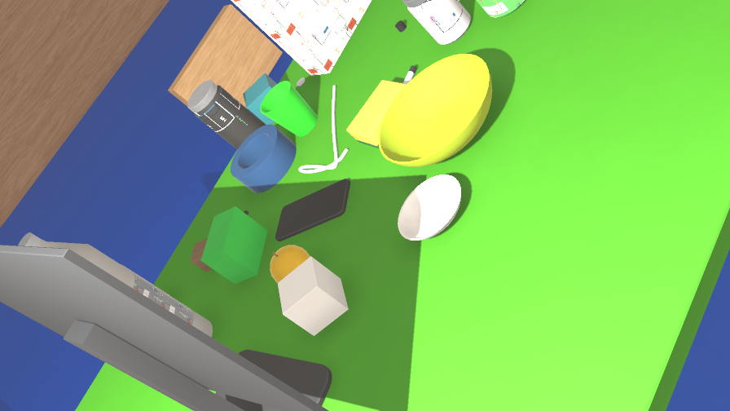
From the viewpoint of this photo, the cup at pixel <288, 109> is five feet away.
From the viewpoint of this photo, the bowl at pixel <437, 112> is four feet away.
From the viewpoint of this photo, the surface at <186, 394> is three feet away.
From the viewpoint of this photo, the block at pixel <235, 245> is four feet away.
